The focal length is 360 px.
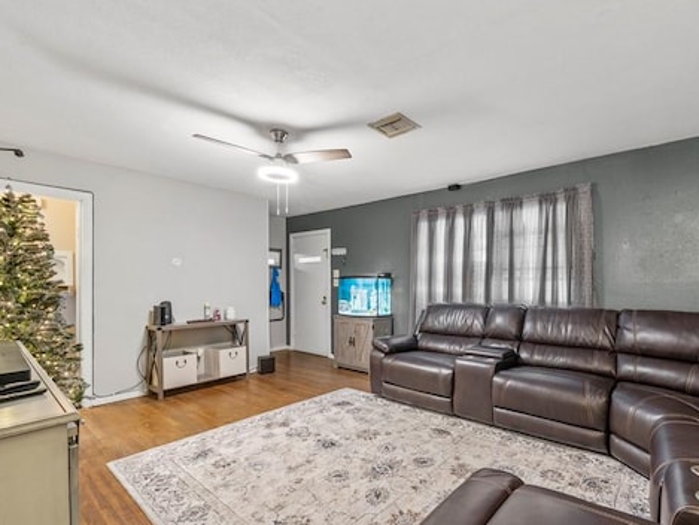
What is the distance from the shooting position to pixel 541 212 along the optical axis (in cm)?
383

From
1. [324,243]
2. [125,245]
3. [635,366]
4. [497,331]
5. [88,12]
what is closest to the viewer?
[88,12]

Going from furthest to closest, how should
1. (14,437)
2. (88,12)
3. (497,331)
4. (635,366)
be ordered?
(497,331)
(635,366)
(88,12)
(14,437)

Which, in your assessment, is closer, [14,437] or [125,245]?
[14,437]

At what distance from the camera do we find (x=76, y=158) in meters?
4.13

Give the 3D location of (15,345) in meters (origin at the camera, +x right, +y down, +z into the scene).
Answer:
(-1.99, 0.52, 2.39)

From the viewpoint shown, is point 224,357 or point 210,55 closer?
point 210,55

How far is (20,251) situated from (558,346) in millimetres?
4825

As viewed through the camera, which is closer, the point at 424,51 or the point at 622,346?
the point at 424,51

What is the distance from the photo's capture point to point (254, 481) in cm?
232

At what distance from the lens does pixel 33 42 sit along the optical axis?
219cm

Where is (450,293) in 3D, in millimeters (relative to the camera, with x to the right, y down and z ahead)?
(1380, 418, 4589)

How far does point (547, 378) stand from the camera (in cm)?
270

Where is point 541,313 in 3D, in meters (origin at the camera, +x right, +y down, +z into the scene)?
(1.99, 0.53, 3.42)

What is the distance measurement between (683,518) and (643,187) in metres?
3.26

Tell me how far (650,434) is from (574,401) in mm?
548

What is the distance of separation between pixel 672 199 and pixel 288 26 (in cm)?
352

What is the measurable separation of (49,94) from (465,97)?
9.31ft

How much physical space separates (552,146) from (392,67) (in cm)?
201

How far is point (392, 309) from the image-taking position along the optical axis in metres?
5.39

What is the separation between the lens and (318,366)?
5567 mm

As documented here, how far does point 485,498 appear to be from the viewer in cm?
108

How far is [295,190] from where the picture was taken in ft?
16.9
